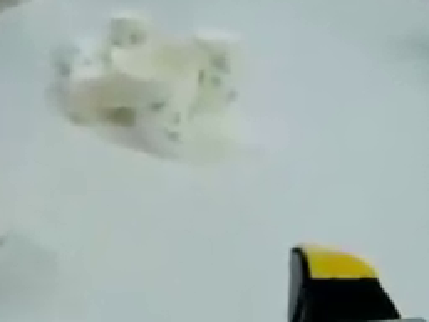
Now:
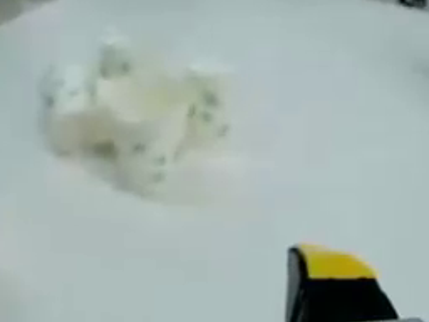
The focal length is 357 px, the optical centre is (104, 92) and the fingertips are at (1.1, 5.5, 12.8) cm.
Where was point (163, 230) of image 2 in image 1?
[179, 185]
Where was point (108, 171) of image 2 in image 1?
[122, 135]
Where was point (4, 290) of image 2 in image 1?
[25, 248]
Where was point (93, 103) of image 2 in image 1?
[107, 70]
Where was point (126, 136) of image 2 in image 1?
[143, 96]
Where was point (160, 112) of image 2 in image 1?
[173, 75]
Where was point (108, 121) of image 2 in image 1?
[123, 85]
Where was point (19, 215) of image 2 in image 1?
[39, 176]
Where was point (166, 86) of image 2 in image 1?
[178, 52]
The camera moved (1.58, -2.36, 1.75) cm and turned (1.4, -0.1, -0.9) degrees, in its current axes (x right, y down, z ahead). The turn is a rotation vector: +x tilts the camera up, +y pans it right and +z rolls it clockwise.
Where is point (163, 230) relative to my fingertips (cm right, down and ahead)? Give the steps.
Same point in image 1: (179, 185)
Lens distortion: too large to triangulate
Depth ≈ 26.5 cm
Right of the camera ≈ 4.6 cm
Down from the camera ≈ 10.9 cm
From the fingertips = (right, down, depth) − fingertips = (4.6, 10.9, 26.5) − (1.1, 5.5, 12.8) = (3.5, 5.4, 13.7) cm
Between the fingers? no
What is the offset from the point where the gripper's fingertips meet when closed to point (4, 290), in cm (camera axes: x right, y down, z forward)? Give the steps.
Same point in image 1: (25, 248)
Lens distortion: too large to triangulate
Depth ≈ 22.6 cm
Right of the camera ≈ -7.4 cm
Down from the camera ≈ 14.6 cm
From the fingertips = (right, down, depth) − fingertips = (-7.4, 14.6, 22.6) − (1.1, 5.5, 12.8) = (-8.5, 9.1, 9.8) cm
Between the fingers? no
